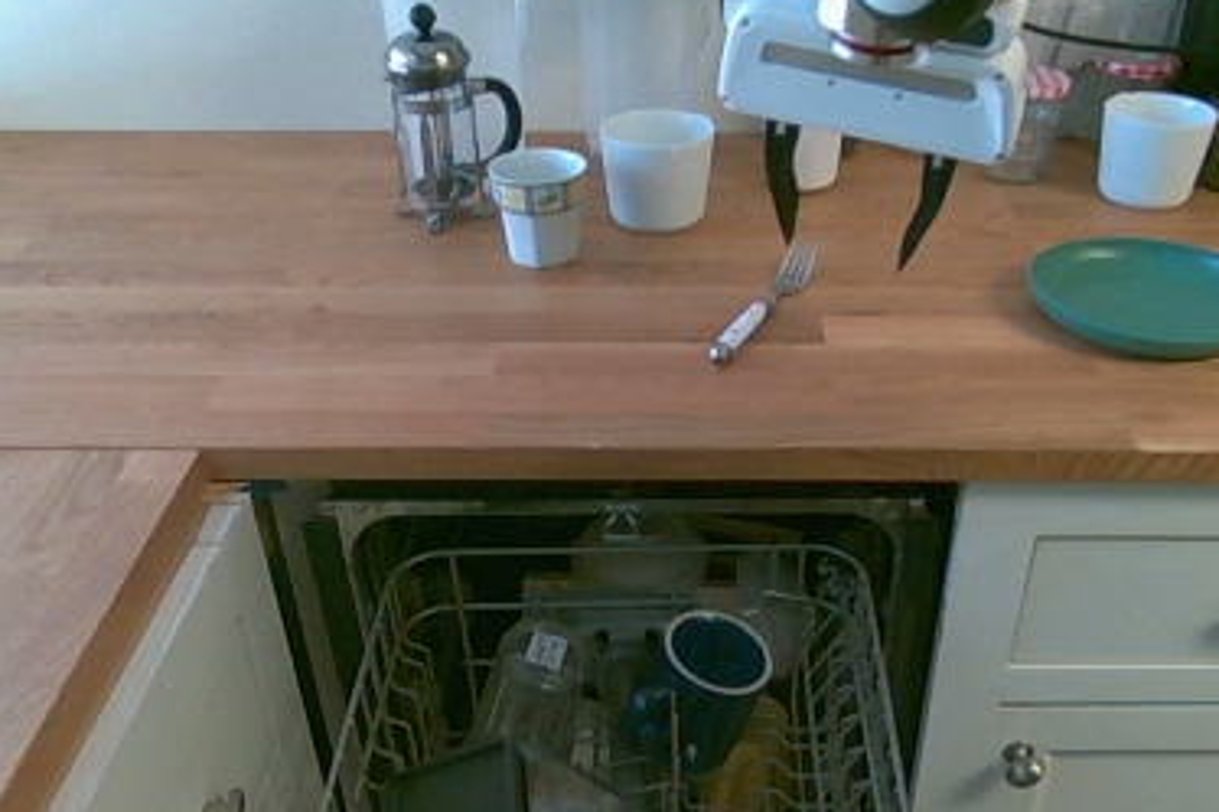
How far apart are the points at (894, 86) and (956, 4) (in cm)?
19.0
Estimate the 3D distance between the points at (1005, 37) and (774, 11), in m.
0.15
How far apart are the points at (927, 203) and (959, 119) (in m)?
0.07
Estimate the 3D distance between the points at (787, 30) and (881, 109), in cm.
7.8
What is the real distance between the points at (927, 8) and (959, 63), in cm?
15.9
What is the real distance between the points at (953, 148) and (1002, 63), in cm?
6.7
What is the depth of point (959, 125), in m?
0.82
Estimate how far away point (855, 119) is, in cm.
84.3
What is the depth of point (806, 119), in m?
0.86
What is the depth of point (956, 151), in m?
0.83
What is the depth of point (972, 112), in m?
0.81
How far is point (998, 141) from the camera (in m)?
0.82
